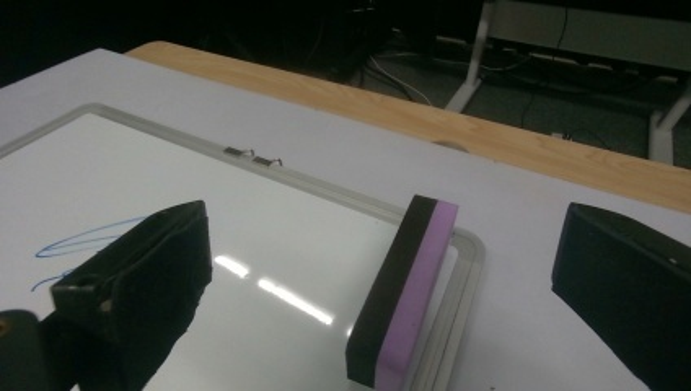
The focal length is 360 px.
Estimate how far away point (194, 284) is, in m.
0.077
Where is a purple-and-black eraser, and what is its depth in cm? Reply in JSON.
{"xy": [385, 334], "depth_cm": 16.0}
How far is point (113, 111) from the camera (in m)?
0.391
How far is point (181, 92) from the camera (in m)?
0.442
